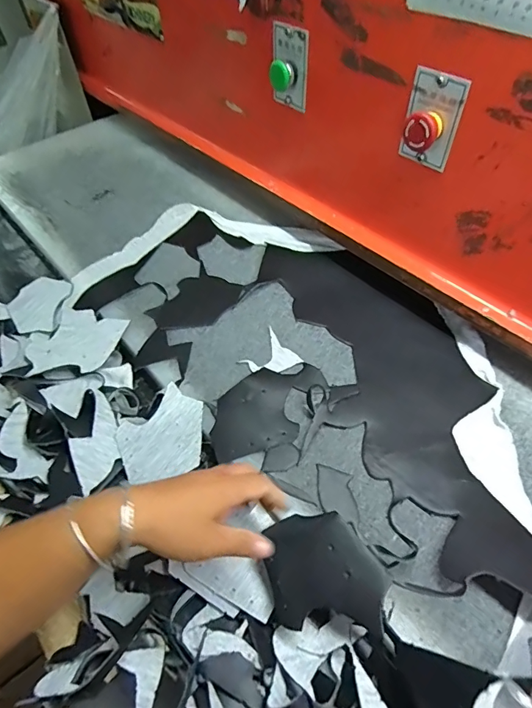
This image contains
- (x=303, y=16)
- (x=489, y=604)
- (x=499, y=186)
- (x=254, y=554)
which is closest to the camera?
(x=254, y=554)

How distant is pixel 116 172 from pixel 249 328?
0.501 meters

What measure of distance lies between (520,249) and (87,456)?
52.6cm

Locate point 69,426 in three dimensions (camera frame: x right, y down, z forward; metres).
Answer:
(-0.227, 0.084, 0.491)

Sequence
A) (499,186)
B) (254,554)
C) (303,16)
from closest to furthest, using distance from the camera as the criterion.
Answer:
1. (254,554)
2. (499,186)
3. (303,16)

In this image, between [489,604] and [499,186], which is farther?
[499,186]

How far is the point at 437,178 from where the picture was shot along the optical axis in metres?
0.484

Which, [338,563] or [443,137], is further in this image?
[443,137]

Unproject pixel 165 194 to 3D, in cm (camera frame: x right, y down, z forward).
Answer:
(-19.4, -31.0, 82.6)

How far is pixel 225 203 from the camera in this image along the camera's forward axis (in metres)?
0.754

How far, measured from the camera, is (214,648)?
0.375m

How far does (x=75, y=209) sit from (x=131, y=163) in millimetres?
169

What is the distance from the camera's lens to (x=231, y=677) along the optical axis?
36.3cm

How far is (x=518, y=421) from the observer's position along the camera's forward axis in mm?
498

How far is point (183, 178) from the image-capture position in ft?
2.771

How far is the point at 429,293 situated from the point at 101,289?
0.475m

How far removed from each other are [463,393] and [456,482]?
4.56 inches

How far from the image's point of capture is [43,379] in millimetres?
537

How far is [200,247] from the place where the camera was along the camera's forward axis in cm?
70.4

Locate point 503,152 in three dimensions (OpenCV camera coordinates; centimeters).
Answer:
(23.3, -19.8, 41.8)

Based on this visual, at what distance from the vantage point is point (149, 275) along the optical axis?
670mm

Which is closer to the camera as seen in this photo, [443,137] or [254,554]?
[254,554]

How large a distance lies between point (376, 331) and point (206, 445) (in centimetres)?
27.7
